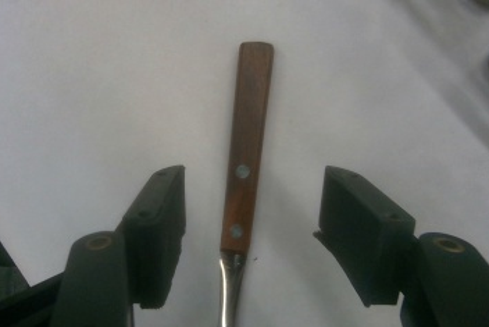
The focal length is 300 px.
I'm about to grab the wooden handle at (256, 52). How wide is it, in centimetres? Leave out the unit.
1.4
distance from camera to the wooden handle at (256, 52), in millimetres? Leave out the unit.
144
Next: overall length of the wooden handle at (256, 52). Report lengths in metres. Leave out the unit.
0.100
